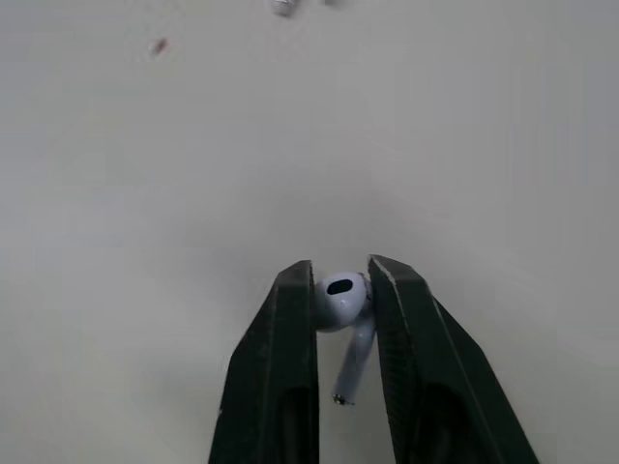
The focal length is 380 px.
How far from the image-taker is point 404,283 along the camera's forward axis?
0.08m

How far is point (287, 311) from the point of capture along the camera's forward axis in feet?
0.24

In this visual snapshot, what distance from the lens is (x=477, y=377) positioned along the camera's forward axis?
61 mm

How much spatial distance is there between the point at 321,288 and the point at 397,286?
0.02 metres

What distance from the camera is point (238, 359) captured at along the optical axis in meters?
0.07

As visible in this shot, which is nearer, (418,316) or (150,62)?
(418,316)

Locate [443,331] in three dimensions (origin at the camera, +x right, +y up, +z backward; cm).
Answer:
(2.3, -1.7, -6.7)

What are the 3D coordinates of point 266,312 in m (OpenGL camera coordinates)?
(-0.009, -0.015, -0.074)

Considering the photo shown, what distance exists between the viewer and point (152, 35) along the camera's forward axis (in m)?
0.14

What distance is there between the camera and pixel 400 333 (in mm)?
70

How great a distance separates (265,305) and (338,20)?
12.5 centimetres

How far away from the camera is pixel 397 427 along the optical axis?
0.07 m

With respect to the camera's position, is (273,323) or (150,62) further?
(150,62)

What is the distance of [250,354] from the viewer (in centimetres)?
6.6

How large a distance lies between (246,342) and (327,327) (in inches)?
0.93

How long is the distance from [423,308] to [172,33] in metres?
0.14

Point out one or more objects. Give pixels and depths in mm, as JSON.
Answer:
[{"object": "white earbud", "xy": [342, 301], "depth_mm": 87}]
